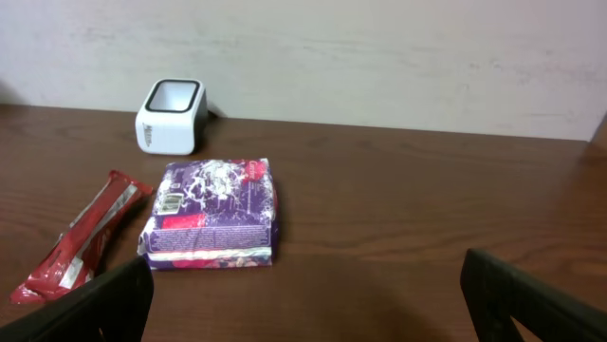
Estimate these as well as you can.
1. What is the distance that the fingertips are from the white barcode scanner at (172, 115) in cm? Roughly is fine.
42 cm
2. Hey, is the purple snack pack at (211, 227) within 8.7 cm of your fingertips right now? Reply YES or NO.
NO
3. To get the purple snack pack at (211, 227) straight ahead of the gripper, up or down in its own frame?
down
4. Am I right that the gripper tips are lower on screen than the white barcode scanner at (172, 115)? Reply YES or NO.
YES
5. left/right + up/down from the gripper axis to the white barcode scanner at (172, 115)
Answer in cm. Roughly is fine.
left by 19 cm; down by 4 cm
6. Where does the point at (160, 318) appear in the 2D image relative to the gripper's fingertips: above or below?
below
